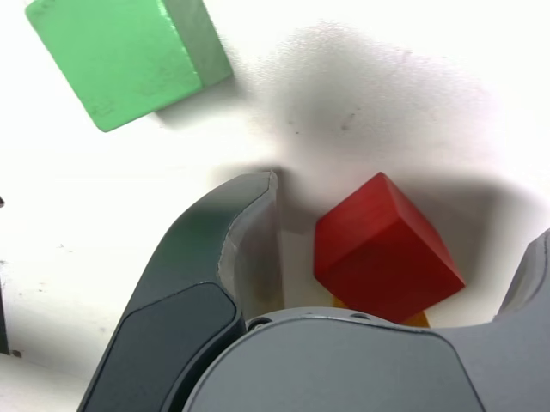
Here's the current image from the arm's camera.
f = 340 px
From the look of it, the spot at pixel x=125, y=142 is 15.3 centimeters from the camera.
From the viewpoint, the spot at pixel x=76, y=292 is farther than the spot at pixel x=39, y=121 by approximately 5.2 centimeters.
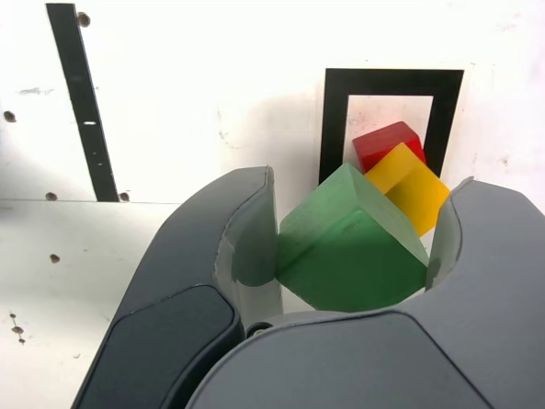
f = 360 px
From the look of it, the spot at pixel x=117, y=392 is 5.9 centimeters from the camera.
From the viewpoint, the spot at pixel x=81, y=221 is farther than the spot at pixel x=158, y=81 by approximately 5.7 centimeters.
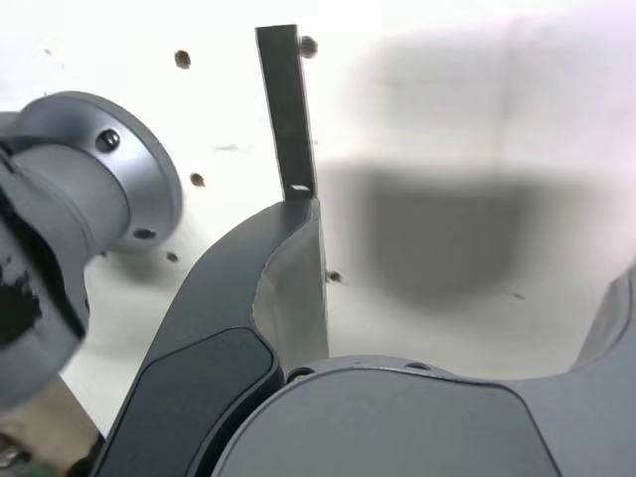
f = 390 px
From the look of it, the spot at pixel x=592, y=96 is 16.3 centimeters from the camera.
From the viewpoint, the spot at pixel x=482, y=308 is farther than the spot at pixel x=349, y=52 by approximately 6.6 centimeters.
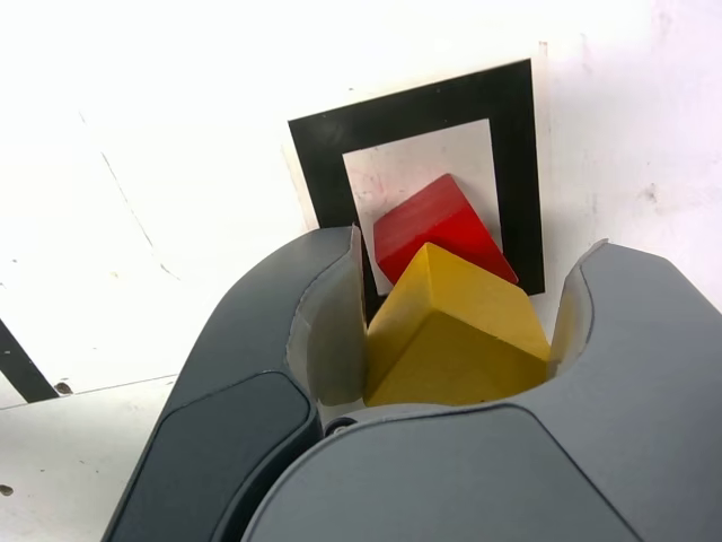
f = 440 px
From the look of it, the spot at pixel x=209, y=99 is 17.3 centimeters from the camera.
From the viewpoint, the spot at pixel x=60, y=402 is farther than the spot at pixel x=344, y=24 by approximately 8.4 centimeters.
